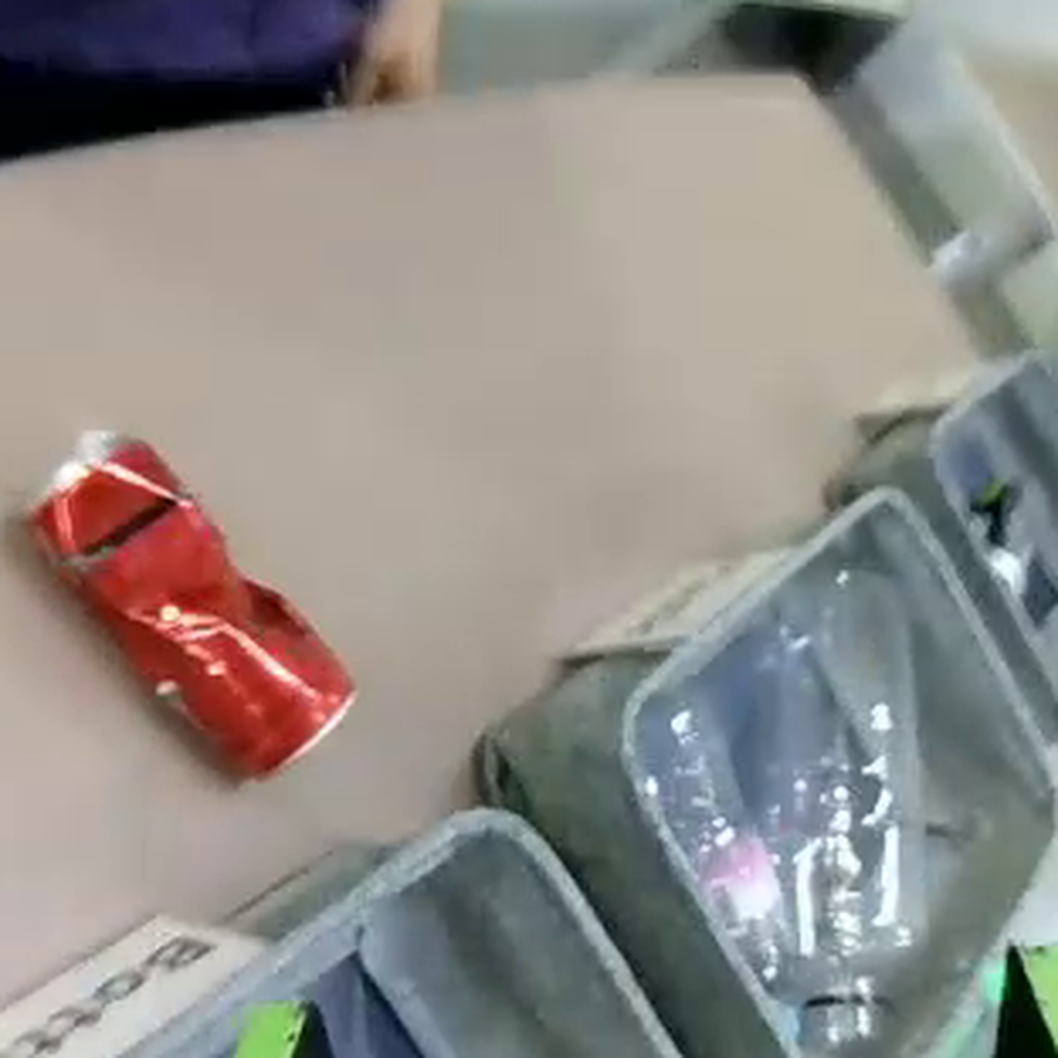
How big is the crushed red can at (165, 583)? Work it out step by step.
True size ≈ 13.1 cm
Edges: (62, 466), (311, 748)
Apparent size = √((311 − 62)² + (748 − 466)²) = 376 px
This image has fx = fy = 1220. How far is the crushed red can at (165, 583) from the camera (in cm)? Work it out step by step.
Depth = focal length × true size ÷ apparent size = 1220 × 13.1 ÷ 376 = 42.5 cm
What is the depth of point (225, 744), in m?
0.421
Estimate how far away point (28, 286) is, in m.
0.451
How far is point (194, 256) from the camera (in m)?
0.510
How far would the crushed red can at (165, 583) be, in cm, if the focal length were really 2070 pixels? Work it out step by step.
Depth = focal length × true size ÷ apparent size = 2070 × 13.1 ÷ 376 = 72.1 cm
